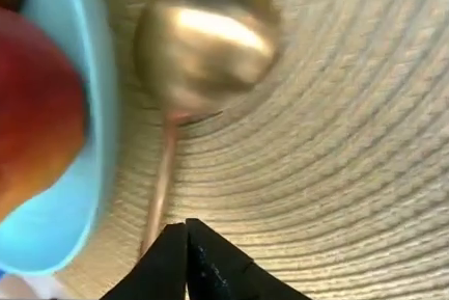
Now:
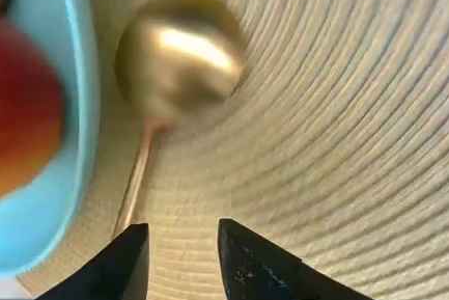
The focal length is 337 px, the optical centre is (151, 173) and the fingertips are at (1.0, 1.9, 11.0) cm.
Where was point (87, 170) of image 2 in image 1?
[108, 170]
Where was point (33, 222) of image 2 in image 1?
[65, 220]
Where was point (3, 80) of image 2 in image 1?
[14, 79]
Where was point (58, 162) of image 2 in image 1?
[82, 161]
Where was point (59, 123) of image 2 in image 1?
[81, 119]
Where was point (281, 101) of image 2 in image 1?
[321, 82]
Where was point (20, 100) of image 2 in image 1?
[36, 99]
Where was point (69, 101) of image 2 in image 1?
[89, 94]
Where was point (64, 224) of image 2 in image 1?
[90, 223]
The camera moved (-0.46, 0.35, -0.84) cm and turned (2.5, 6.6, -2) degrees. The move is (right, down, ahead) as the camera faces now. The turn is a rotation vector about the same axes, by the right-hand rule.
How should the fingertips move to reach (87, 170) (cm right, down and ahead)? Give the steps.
Same point in image 1: (108, 170)
Lens distortion: small
Without the rotation = (108, 170) rotated by (-2.5, -6.6, 2) degrees = (68, 183)
Parallax in x = 68 - 87 = -19 px
Pixels from centre = 68 - 151 = -83 px
Depth = (focal length * move right - pixels from centre * move ahead) / parallax = (337 * (-0.46) - (-83) * (-0.84)) / (-19) = (-155.02 - 69.72) / (-19) = -224.74 / (-19) = 11.8 cm
Right of the camera = (x - centre x) * depth / focal length = (87 - 151) * 11.8 / 337 = -2.2 cm
Down from the camera = (y - centre y) * depth / focal length = (170 - 173) * 11.8 / 337 = -0.1 cm
From the fingertips = (right, down, depth) - fingertips = (-2.2, -0.1, 11.8) - (1.0, 1.9, 11.0) = (-3.2, -2.0, 0.8) cm
Between the fingers? maybe
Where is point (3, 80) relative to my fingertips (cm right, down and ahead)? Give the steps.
Same point in image 1: (14, 79)
Lens distortion: small
Without the rotation = (14, 79) rotated by (-2.5, -6.6, 2) degrees = (-28, 84)
Parallax in x = -28 - 3 = -31 px
Pixels from centre = -28 - 151 = -179 px
Depth = (focal length * move right - pixels from centre * move ahead) / parallax = (337 * (-0.46) - (-179) * (-0.84)) / (-31) = (-155.02 - 150.36) / (-31) = -305.38 / (-31) = 9.9 cm
Right of the camera = (x - centre x) * depth / focal length = (3 - 151) * 9.9 / 337 = -4.3 cm
Down from the camera = (y - centre y) * depth / focal length = (80 - 173) * 9.9 / 337 = -2.7 cm
From the fingertips = (right, down, depth) - fingertips = (-4.3, -2.7, 9.9) - (1.0, 1.9, 11.0) = (-5.3, -4.6, -1.1) cm
Between the fingers? no
